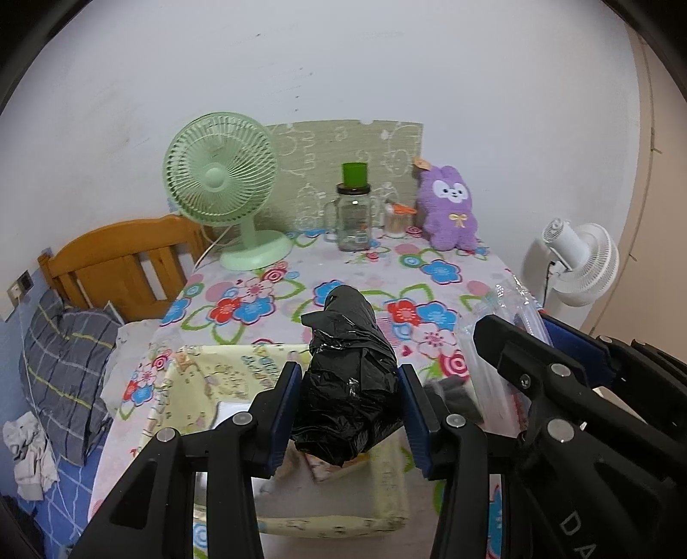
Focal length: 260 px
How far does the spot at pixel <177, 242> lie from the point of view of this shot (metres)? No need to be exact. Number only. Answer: 0.62
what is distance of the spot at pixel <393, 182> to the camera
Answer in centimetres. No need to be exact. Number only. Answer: 62
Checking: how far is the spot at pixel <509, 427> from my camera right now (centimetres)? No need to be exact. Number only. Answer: 9
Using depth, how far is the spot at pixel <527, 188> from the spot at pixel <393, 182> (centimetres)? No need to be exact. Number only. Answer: 44
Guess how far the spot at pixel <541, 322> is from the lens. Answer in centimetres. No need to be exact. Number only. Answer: 9
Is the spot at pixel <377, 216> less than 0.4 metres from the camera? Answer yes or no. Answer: no
